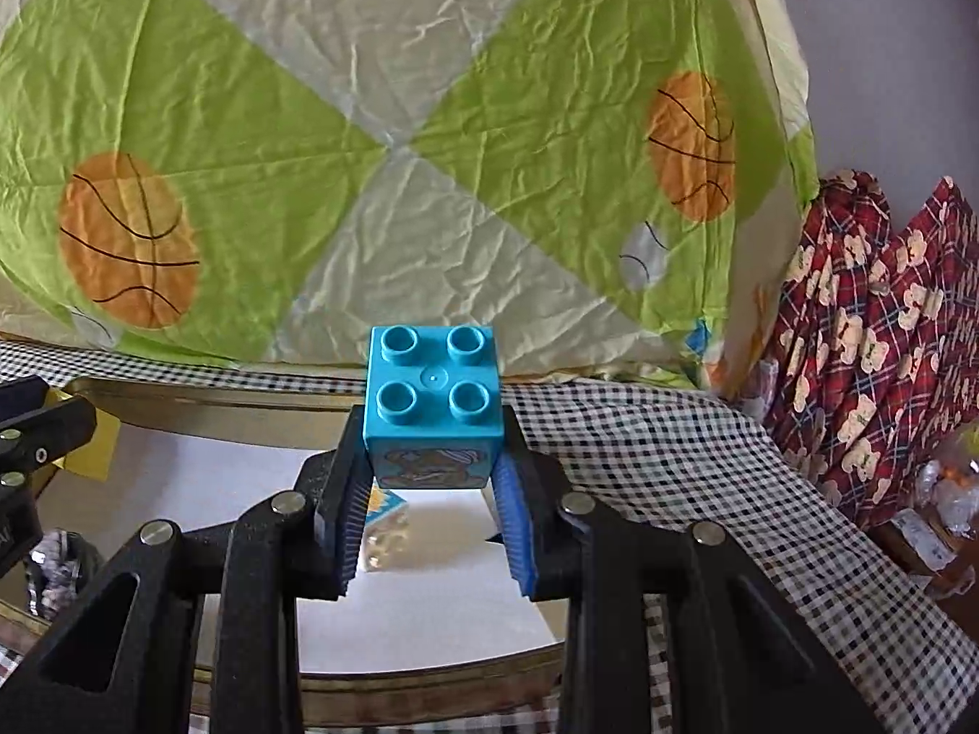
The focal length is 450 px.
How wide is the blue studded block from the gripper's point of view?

about 3.1 centimetres

